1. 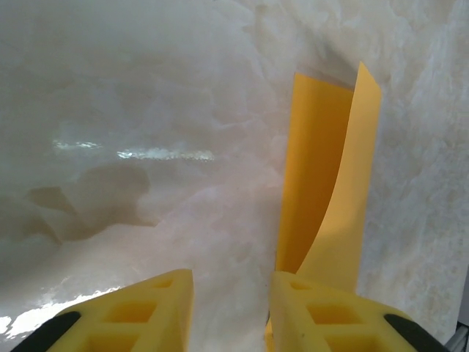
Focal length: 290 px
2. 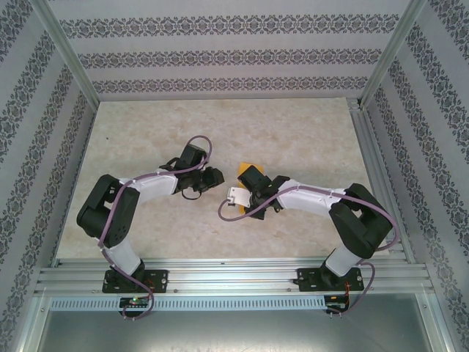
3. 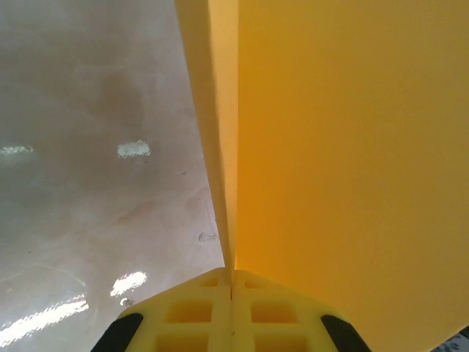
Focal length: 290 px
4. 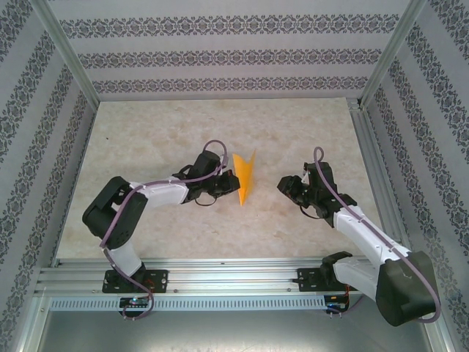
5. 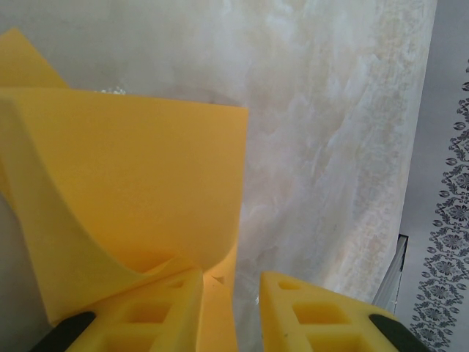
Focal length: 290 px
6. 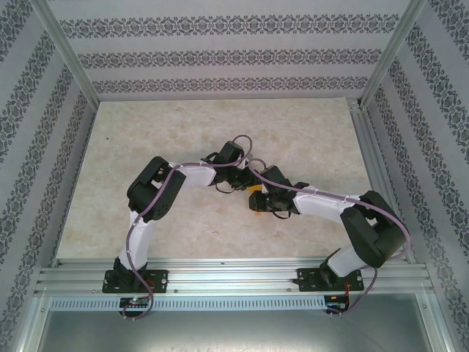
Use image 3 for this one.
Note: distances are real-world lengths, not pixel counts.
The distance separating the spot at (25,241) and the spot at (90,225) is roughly 2.4 cm.
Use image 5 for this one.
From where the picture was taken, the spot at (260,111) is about 11.1 cm away.
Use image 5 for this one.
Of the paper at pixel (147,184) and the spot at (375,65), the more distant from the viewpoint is the spot at (375,65).
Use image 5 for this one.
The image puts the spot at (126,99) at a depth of 6.8 cm.
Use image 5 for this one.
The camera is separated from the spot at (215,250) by 10.4 cm.
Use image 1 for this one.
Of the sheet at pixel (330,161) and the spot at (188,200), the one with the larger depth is the sheet at pixel (330,161).
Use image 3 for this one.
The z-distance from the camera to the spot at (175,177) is 15.5 cm.
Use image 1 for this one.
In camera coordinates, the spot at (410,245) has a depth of 30.5 cm.
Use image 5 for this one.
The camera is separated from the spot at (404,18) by 24.3 cm.
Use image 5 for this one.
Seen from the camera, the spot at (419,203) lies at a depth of 52.7 cm.
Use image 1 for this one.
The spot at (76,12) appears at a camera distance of 9.3 cm.
